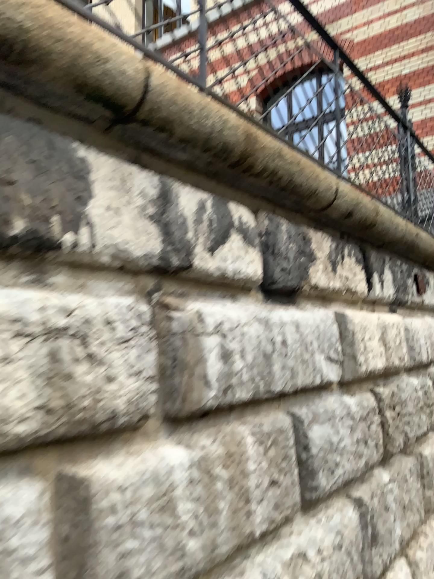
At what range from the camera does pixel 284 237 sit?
2.12 m

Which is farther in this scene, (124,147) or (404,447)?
(404,447)

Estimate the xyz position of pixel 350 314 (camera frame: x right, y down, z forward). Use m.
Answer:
(0.71, 0.16, 2.52)

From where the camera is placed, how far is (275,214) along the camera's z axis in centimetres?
217

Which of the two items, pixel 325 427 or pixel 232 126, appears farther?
pixel 325 427

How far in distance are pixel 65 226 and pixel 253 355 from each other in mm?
829

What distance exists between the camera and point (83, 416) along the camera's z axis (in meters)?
1.12

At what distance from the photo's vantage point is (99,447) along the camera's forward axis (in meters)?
1.24

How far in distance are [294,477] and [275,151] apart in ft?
4.11

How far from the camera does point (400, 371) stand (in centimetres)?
294

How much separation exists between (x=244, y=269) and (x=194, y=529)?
89cm

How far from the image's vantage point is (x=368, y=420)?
2.45 m

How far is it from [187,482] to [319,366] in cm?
103

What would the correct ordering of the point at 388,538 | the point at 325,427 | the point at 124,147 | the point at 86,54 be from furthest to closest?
the point at 388,538 > the point at 325,427 > the point at 124,147 > the point at 86,54

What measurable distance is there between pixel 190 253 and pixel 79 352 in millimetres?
567

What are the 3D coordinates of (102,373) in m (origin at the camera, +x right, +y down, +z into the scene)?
(-0.28, 0.22, 1.17)

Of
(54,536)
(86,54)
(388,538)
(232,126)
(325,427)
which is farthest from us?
(388,538)

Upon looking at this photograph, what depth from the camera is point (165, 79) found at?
1365 mm

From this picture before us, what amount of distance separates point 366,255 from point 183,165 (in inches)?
67.7

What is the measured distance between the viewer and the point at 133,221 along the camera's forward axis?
138 centimetres

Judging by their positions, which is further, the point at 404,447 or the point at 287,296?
the point at 404,447

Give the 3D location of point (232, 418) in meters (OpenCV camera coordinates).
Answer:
(0.06, 0.47, 1.67)

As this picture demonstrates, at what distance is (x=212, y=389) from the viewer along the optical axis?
152 centimetres
